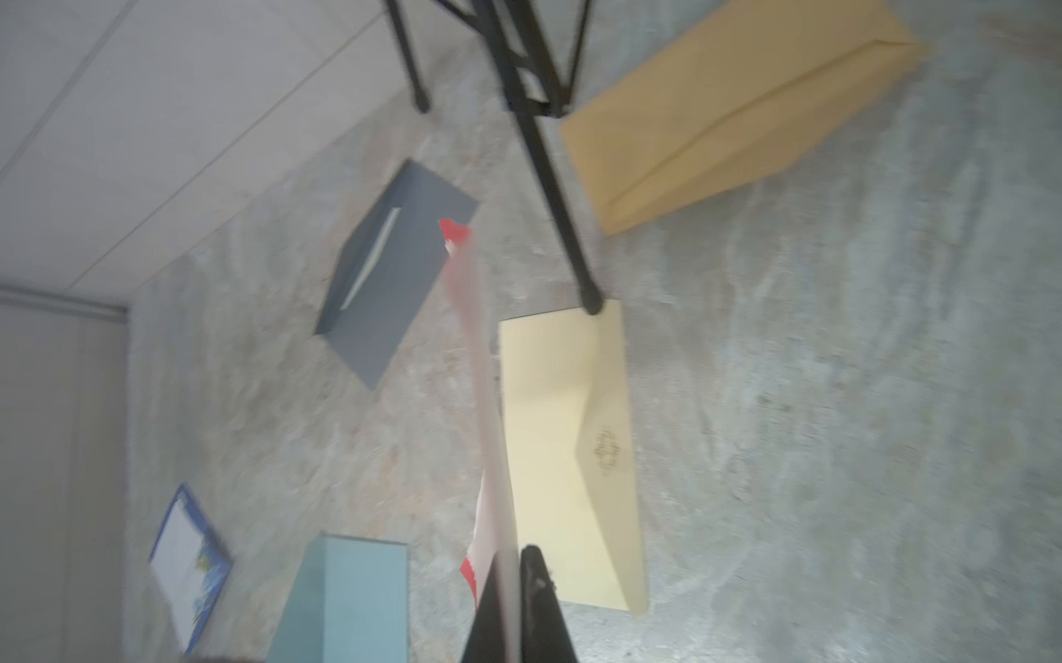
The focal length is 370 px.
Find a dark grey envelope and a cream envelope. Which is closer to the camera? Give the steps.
Dark grey envelope: at (363, 330), depth ≈ 43.1 cm
Cream envelope: at (566, 396), depth ≈ 32.0 cm
Comparison: 32.0 < 43.1
Closer to the camera: cream envelope
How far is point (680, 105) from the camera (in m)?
0.304
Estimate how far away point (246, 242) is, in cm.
54.5
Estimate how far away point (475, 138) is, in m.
0.395
